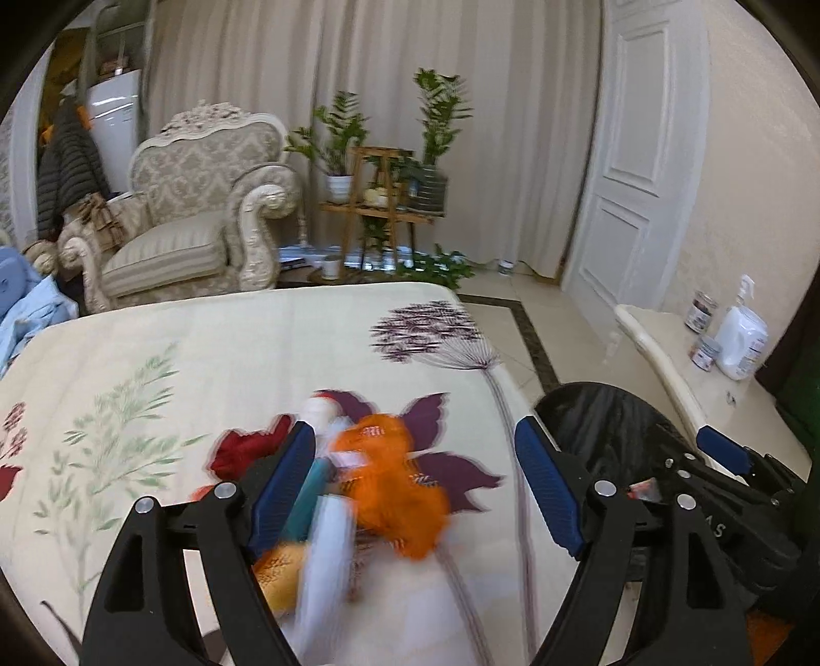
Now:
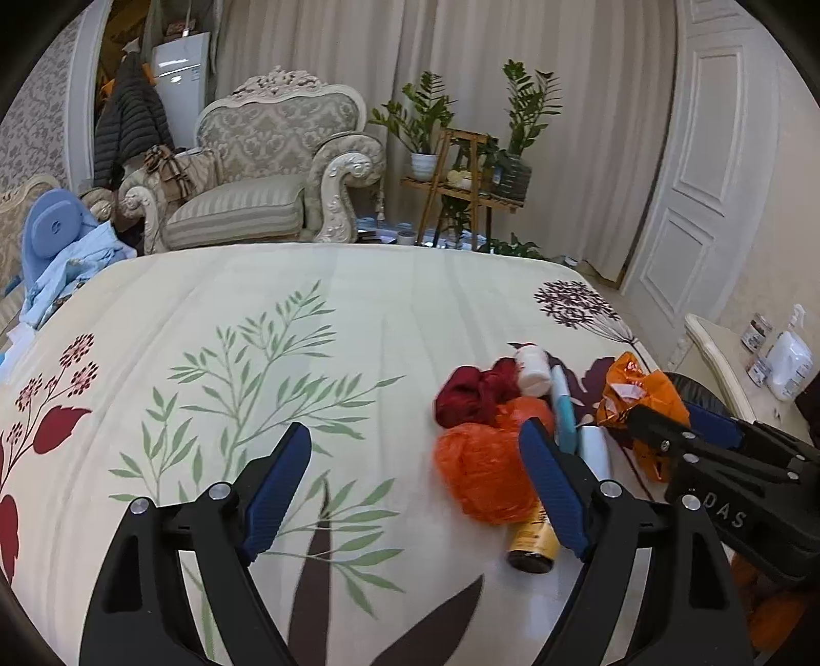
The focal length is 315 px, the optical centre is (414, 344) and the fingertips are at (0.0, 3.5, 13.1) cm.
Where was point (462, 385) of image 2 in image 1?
[222, 450]
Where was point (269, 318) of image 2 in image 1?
[130, 384]
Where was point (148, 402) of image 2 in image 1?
[52, 461]
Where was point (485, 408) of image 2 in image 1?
[235, 472]
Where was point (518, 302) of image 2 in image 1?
[347, 340]
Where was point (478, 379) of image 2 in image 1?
[236, 443]
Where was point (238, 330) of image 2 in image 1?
[106, 398]
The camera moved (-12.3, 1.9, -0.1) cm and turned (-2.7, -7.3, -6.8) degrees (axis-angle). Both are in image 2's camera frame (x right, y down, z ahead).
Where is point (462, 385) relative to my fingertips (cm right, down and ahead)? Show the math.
In image 1: (222, 450)
Lens distortion: too large to triangulate
Estimated depth ≈ 16.7 cm
Right of the camera = (x − centre x) × depth / focal length = (462 − 414) × 16.7 / 315 = 2.5 cm
Down from the camera = (y − centre y) × depth / focal length = (385 − 344) × 16.7 / 315 = 2.2 cm
Offset = (right, down, depth) − fingertips = (2.5, 2.2, 16.7) − (0.0, 3.5, 13.1) = (2.5, -1.3, 3.6) cm
Would the fingertips close on that exact spot? no
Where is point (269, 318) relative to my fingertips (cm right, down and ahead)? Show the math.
In image 1: (130, 384)
Lens distortion: too large to triangulate
Estimated depth ≈ 23.8 cm
Right of the camera ≈ -11.8 cm
Down from the camera ≈ -2.1 cm
Offset = (right, down, depth) − fingertips = (-11.8, -2.1, 23.8) − (0.0, 3.5, 13.1) = (-11.8, -5.6, 10.7) cm
Would the fingertips close on that exact spot? no
